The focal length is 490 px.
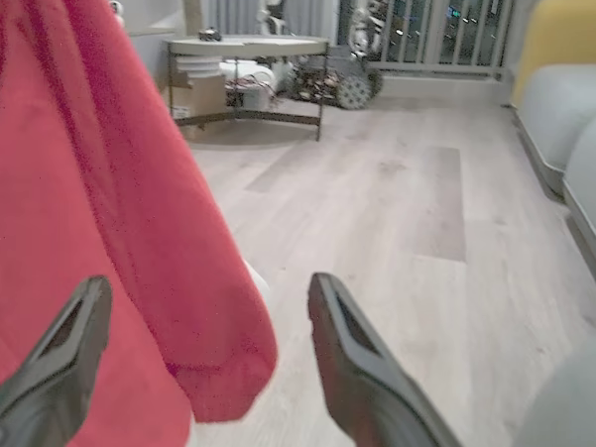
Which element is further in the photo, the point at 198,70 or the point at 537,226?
the point at 198,70

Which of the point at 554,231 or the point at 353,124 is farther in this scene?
the point at 353,124

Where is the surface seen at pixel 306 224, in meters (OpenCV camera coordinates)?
(0.023, 0.005, 1.562)

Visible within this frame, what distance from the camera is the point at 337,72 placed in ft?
11.17

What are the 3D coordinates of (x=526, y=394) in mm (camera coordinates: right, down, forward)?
(384, 295, 942)

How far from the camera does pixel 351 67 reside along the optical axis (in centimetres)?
338.4

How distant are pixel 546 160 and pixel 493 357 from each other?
110.1 cm

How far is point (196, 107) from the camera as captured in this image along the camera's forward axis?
2.45 meters

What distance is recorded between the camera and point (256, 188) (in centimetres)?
183.5

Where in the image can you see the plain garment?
(48,151)

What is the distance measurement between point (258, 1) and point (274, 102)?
2.686 ft

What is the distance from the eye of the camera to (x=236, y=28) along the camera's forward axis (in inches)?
144.73

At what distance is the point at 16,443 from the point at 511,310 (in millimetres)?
1252

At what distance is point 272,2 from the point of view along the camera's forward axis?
10.891 feet

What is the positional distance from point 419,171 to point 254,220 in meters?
0.86

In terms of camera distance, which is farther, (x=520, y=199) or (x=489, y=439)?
(x=520, y=199)

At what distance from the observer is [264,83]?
127.93 inches

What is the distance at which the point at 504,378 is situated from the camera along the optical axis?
3.218 feet
